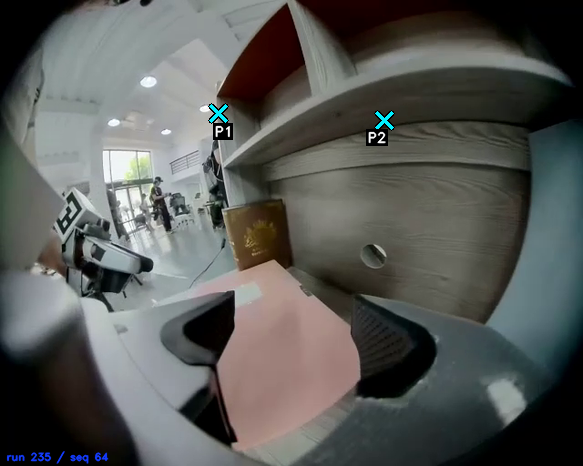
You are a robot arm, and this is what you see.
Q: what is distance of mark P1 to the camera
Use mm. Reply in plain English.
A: Along the camera's viewing axis, mark P1 is 280 mm out.
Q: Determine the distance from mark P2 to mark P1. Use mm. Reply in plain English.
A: The straight-line distance between mark P2 and mark P1 is 393 mm.
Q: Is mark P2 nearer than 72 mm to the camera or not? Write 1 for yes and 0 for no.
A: 0
